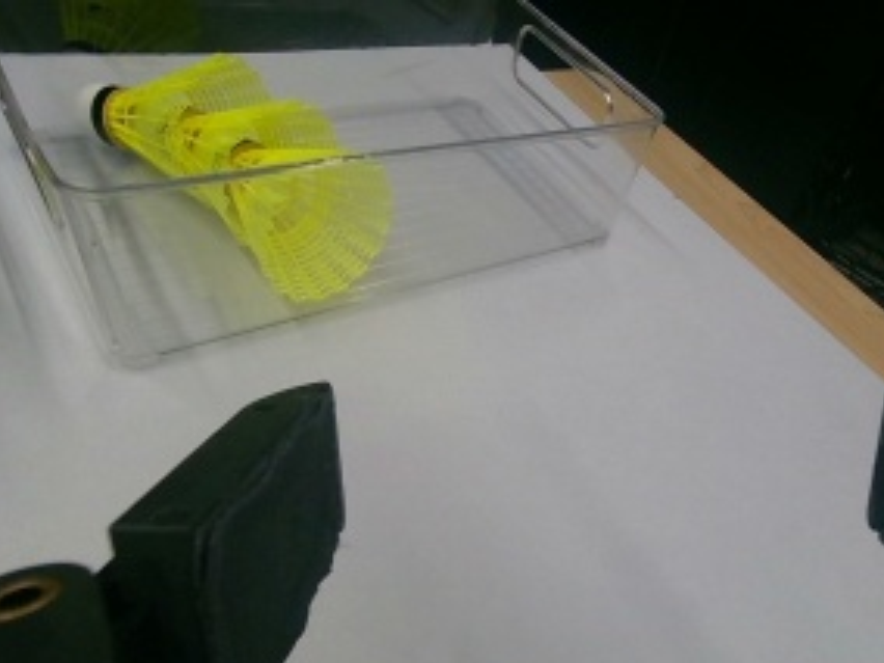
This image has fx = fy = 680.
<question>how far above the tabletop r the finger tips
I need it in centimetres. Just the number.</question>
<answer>13.2</answer>
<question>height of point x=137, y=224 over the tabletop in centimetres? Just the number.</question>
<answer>6.3</answer>
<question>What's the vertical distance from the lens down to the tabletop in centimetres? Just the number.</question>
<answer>21.5</answer>
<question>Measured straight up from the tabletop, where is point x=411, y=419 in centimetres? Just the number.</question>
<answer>0.0</answer>
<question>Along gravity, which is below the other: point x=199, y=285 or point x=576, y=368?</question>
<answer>point x=576, y=368</answer>
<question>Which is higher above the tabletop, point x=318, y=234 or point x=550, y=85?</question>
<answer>point x=318, y=234</answer>
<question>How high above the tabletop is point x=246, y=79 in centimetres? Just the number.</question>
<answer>5.3</answer>
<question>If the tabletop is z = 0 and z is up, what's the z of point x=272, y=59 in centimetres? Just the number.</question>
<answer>1.9</answer>
